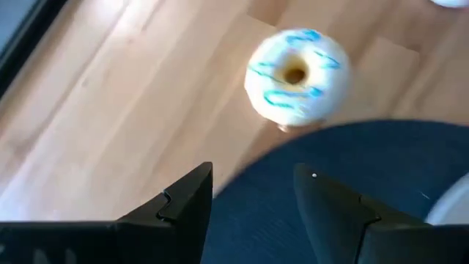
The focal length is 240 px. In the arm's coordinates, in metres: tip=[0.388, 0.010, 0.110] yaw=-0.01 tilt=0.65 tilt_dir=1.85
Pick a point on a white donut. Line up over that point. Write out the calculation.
White donut: pixel (297, 73)
Spot straight below the gripper: (273, 187)
Offset right in the image ≈ 0.026 m
Offset up in the image ≈ 0.094 m
Image right, in the arm's axes = (cos(yaw), sin(yaw)) = (cos(-0.01), sin(-0.01)) = (1.000, -0.010)
Image up, in the arm's axes = (-sin(yaw), cos(yaw)) = (0.010, 1.000)
Move = offset right × image right + offset up × image up = 0.026 × (1.000, -0.010) + 0.094 × (0.010, 1.000) = (0.027, 0.094) m
Target = tip + move = (0.388, 0.010) + (0.027, 0.094) = (0.415, 0.104) m
Distance to move = √(0.027² + 0.094²) = 0.098 m
Lined up before moving (within 0.02 m)? 0.098 ≥ 0.02, so no
